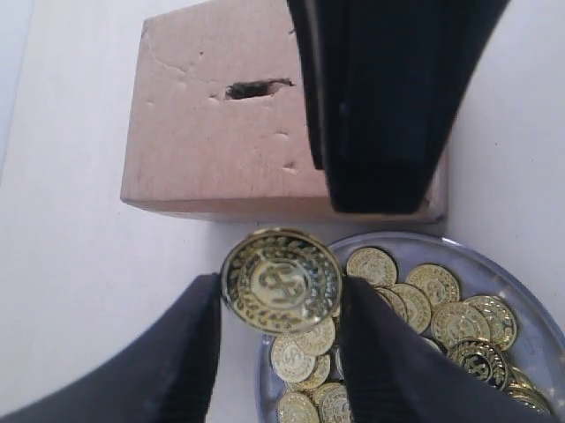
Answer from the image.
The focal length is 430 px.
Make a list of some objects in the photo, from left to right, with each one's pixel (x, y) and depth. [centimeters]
cardboard box: [218, 129], 26.1 cm
round metal tray: [538, 349], 24.7 cm

